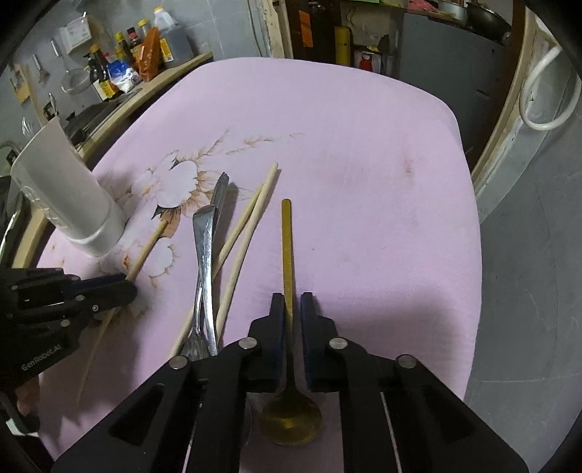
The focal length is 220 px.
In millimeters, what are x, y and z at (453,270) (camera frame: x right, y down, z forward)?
(103, 17, 112)

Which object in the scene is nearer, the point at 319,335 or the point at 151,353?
the point at 319,335

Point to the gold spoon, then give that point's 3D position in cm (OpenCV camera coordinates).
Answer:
(287,255), at (-0.1, 0.7, 13.3)

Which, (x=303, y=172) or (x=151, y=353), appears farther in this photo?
(x=303, y=172)

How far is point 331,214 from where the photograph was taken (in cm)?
14.1

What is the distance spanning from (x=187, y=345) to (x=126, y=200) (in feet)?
0.555

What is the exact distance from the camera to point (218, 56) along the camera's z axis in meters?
0.515

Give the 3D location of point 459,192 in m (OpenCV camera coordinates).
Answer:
(0.137, -0.040, 0.138)

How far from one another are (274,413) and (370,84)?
0.342 m

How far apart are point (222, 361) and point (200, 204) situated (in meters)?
0.132

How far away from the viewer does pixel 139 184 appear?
0.636 ft

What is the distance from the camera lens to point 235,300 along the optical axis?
0.411 ft

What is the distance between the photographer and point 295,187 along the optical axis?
15.7cm

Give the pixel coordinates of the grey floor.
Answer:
(527, 291)

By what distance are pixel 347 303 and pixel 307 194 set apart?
7.9 cm

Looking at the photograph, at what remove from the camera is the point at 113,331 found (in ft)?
0.412

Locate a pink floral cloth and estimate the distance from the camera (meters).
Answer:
(364, 153), 0.164 meters

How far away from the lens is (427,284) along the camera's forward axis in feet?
0.363

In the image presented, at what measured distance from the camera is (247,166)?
0.575 feet

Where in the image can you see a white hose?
(544, 126)

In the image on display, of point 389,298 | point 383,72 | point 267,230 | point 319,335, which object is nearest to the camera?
point 319,335
